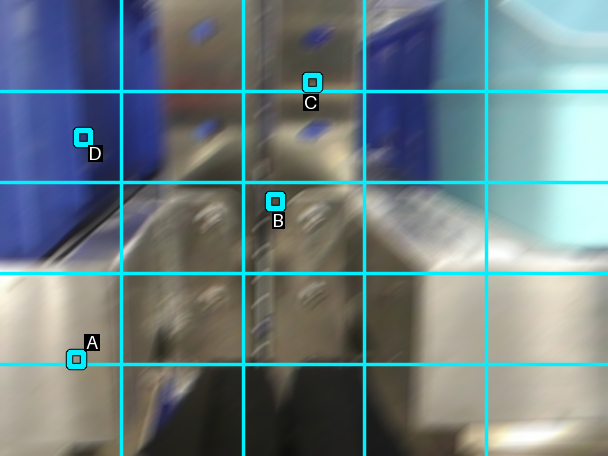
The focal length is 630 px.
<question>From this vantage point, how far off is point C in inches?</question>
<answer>~12.8 in</answer>
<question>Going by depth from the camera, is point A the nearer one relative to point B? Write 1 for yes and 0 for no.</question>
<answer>1</answer>
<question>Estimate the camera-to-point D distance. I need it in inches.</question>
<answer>~15.4 in</answer>
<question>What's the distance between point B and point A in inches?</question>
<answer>~5.4 in</answer>
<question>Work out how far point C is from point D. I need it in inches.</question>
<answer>~6.2 in</answer>
